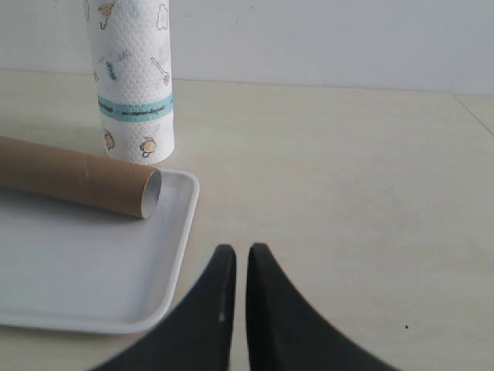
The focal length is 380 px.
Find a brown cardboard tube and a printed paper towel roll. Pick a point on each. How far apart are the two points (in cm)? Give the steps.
Brown cardboard tube: at (122, 187), depth ~ 35.1 cm
Printed paper towel roll: at (127, 30), depth ~ 36.3 cm
Offset in the image plane ~ 14.8 cm
Depth offset = 36.3 - 35.1 = 1.2 cm
Straight-line distance = sqrt(offset in the image plane**2 + depth offset**2) = sqrt(14.8**2 + 1.2**2) = 14.8 cm
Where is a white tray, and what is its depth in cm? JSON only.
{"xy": [85, 270], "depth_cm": 32.2}
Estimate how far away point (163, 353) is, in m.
0.063
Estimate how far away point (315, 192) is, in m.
0.423
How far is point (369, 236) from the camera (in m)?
0.370
